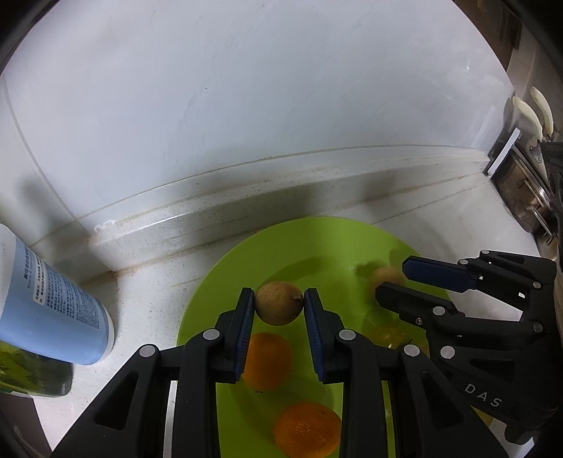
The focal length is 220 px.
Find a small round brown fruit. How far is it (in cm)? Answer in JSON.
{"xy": [279, 303], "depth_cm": 10.8}
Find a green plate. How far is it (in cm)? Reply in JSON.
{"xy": [212, 282], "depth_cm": 14.2}
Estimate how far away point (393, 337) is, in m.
0.12
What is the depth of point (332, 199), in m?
0.20
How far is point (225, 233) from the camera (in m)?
0.18
